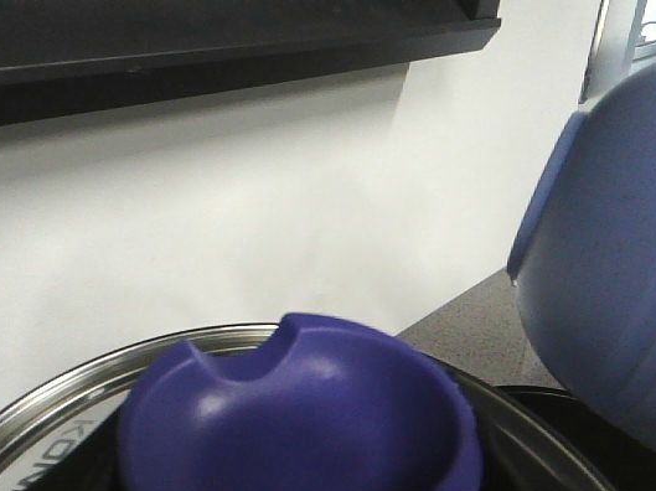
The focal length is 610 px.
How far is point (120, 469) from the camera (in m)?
0.091
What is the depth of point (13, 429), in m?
0.163
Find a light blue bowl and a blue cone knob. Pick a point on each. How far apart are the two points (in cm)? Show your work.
Light blue bowl: at (604, 263), depth ≈ 20.8 cm
Blue cone knob: at (306, 464), depth ≈ 10.3 cm
Difference across the image ≈ 10.7 cm
Depth difference = 20.8 − 10.3 = 10.5 cm
Straight-line distance = √(difference across the image² + depth difference²) = √(10.7² + 10.5²) = 15.0 cm
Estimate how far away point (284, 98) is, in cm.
43.1
